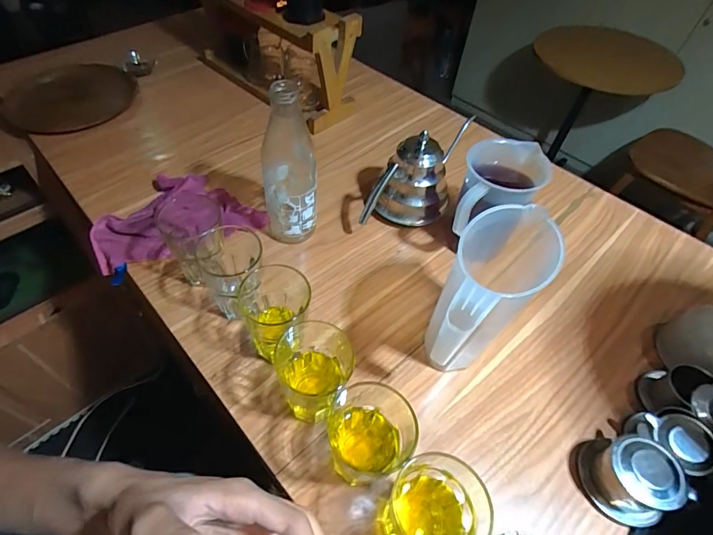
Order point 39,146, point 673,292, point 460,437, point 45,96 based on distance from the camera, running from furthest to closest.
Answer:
point 45,96, point 39,146, point 673,292, point 460,437

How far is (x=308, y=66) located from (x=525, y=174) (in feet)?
1.717

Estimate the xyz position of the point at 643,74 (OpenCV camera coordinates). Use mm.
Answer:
(1178, -803, 1808)

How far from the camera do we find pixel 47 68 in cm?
95.9

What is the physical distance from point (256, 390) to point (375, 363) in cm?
16.9

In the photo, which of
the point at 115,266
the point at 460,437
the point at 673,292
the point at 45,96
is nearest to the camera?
the point at 460,437

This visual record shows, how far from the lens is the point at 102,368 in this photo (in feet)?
4.538

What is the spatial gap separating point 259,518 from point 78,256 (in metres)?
1.185

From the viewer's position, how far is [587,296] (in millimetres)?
693

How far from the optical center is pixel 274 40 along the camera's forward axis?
0.891 m

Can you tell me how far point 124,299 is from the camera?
1.272m

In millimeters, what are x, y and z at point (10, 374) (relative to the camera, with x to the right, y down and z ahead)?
(-991, 305, 1077)

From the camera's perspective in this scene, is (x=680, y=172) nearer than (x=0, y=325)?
No

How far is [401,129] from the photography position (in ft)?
3.129

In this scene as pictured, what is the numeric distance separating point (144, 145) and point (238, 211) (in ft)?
1.046

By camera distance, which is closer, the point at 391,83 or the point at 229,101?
the point at 229,101

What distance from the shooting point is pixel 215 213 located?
2.360ft

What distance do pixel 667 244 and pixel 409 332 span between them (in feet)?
1.702

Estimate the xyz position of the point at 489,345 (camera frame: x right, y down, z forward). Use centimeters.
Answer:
(19.0, 11.3, 61.2)

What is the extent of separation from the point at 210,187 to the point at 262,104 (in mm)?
327

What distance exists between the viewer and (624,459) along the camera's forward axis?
1.556ft

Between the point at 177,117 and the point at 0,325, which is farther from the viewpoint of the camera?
the point at 0,325

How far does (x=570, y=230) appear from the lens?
2.590ft
